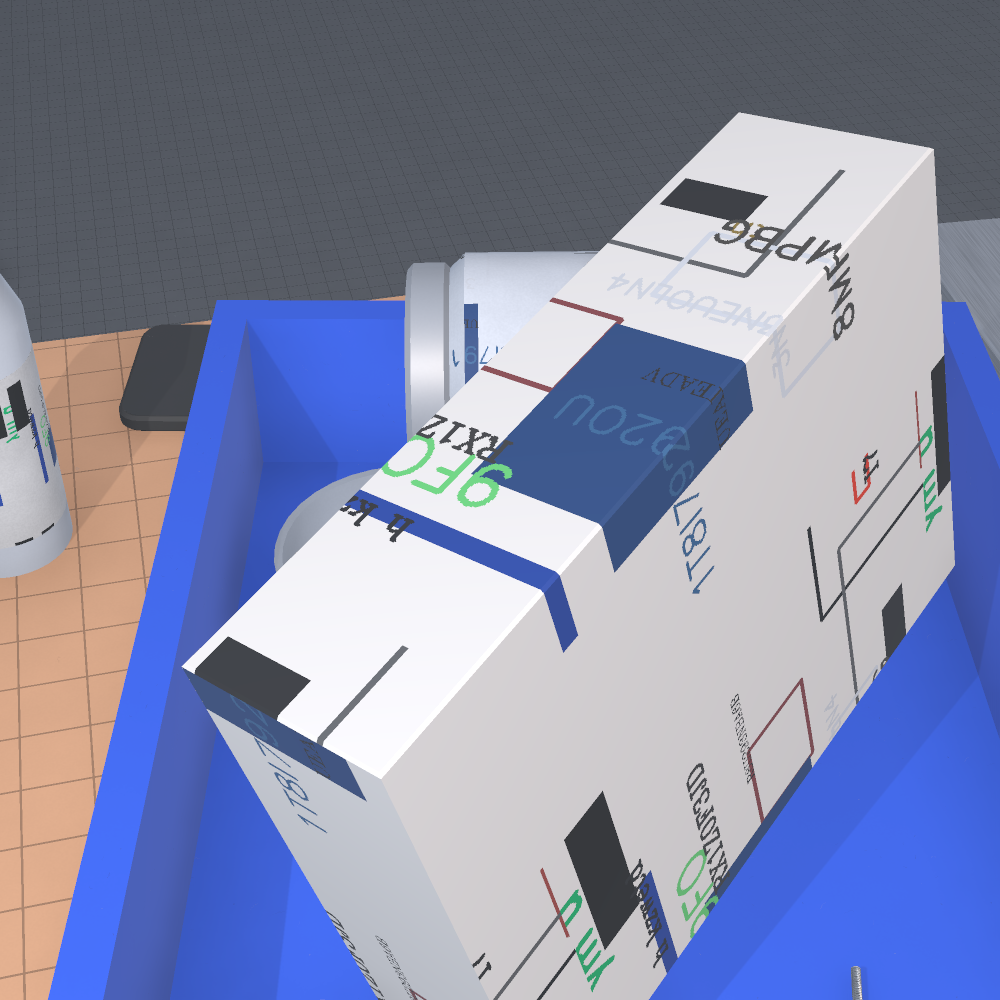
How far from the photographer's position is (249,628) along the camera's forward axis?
330mm

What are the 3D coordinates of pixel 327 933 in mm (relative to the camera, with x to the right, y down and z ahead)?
(-53, 134, 479)

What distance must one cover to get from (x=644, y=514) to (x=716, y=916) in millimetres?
195

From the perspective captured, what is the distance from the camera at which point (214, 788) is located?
0.522 meters

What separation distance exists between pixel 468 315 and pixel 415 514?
0.182m

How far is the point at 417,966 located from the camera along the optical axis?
14.72 inches

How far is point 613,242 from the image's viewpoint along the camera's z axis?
0.399m

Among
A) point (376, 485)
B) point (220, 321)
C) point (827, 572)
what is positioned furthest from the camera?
point (220, 321)

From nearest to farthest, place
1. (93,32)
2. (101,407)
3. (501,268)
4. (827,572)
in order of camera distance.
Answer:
(827,572) < (501,268) < (101,407) < (93,32)

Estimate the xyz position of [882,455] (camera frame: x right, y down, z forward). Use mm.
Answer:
(106, -12, 431)

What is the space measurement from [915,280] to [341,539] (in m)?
0.174

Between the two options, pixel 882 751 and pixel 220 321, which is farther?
pixel 220 321

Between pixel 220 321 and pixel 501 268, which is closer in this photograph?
pixel 501 268

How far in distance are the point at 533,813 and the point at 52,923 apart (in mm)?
213

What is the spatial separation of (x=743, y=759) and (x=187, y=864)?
183 millimetres

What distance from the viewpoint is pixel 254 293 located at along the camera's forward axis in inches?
88.10

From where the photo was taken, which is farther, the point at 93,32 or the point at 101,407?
the point at 93,32

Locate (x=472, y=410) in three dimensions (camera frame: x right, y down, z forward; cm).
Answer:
(-0.6, -2.1, 36.4)

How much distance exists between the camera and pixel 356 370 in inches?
24.64

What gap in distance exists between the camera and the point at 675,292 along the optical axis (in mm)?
378

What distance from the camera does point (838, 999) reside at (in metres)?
0.462

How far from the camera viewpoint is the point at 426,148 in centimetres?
258.2

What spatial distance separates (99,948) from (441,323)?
0.747ft
